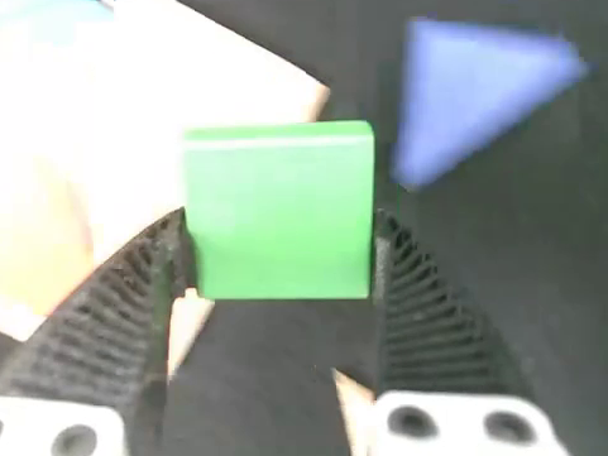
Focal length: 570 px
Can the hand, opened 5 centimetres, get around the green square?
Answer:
Yep
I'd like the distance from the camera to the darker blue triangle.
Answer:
17.3 centimetres
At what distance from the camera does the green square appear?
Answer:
12.1 centimetres
